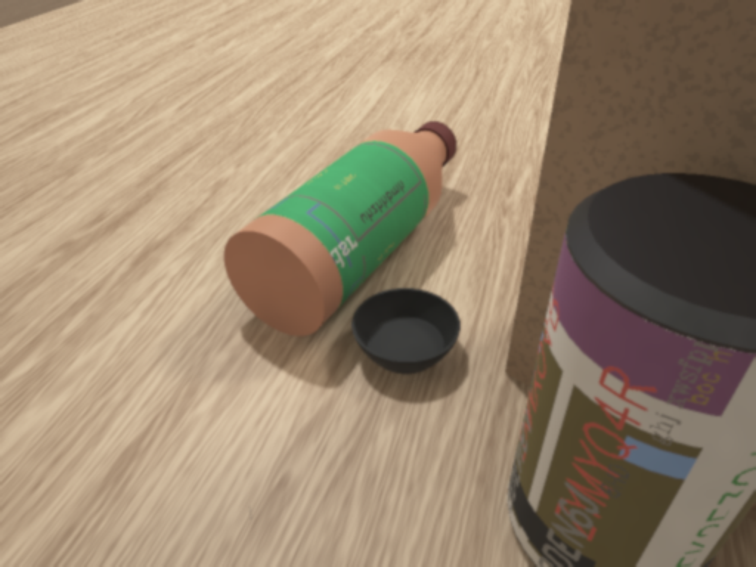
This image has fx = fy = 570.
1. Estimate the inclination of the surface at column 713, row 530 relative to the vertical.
0 deg.
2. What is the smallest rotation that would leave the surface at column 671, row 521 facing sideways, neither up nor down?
0 deg.
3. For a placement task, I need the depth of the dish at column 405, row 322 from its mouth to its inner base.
0.013 m.
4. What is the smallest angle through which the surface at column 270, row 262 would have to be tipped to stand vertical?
0 deg.
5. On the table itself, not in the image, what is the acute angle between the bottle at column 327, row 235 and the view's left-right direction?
60 deg.
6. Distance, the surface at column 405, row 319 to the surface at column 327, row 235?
0.060 m.
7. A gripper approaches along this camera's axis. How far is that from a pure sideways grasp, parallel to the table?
39 deg.
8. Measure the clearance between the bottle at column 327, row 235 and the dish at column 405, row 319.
0.007 m.
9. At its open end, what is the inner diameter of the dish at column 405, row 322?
0.048 m.
